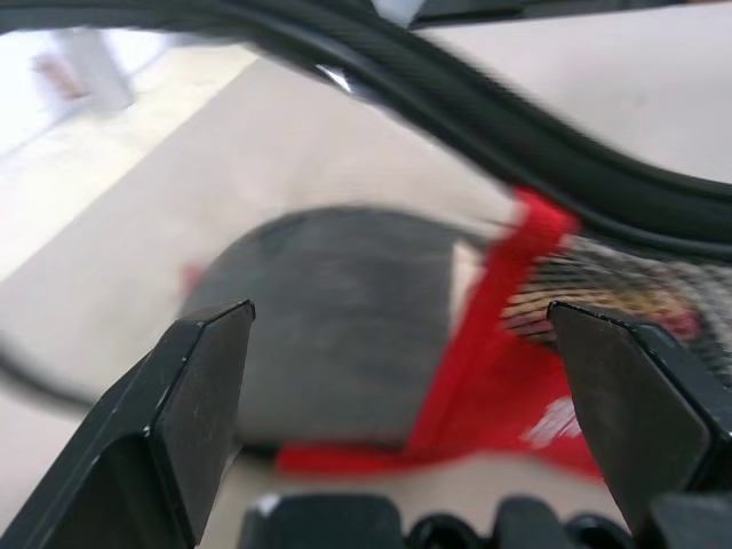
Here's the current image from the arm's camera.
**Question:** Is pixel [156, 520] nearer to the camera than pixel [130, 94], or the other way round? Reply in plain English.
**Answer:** Pixel [156, 520] sits closer.

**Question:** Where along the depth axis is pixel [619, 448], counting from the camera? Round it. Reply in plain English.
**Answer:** It's about 8cm away.

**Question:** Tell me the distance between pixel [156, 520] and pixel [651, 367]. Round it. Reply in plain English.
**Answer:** Looks like 8cm.

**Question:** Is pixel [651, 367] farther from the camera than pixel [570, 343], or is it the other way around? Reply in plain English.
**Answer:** Pixel [570, 343], I'd say.

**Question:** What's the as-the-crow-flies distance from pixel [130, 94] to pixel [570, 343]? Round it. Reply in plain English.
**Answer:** Around 71cm.

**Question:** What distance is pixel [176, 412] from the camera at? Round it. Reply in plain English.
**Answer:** About 6cm.

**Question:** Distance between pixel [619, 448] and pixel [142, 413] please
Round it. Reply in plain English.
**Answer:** Best guess: 8cm.

